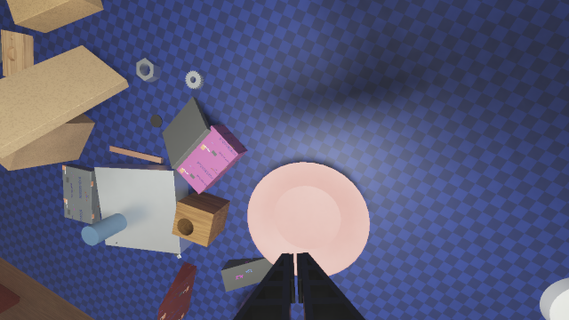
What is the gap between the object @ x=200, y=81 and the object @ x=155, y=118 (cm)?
approximately 8 centimeters
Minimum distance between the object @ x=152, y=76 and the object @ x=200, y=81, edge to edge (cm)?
approximately 5 centimeters
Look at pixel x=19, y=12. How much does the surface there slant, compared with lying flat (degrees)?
approximately 0 deg
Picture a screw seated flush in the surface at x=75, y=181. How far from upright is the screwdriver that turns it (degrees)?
approximately 0 deg
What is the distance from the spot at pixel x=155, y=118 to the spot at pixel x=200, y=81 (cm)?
approximately 12 centimeters
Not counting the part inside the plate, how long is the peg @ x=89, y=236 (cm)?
approximately 5 centimeters
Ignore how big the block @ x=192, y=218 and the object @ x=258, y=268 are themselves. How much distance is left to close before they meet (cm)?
approximately 6 centimeters
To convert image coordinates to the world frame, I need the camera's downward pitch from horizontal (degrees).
approximately 75 deg
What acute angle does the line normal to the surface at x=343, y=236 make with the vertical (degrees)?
approximately 22 deg
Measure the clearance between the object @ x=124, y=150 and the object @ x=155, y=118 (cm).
approximately 5 centimeters
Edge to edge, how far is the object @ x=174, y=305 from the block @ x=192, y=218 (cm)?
approximately 10 centimeters
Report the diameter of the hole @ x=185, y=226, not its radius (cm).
approximately 3 centimeters
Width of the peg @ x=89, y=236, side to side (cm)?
approximately 3 centimeters
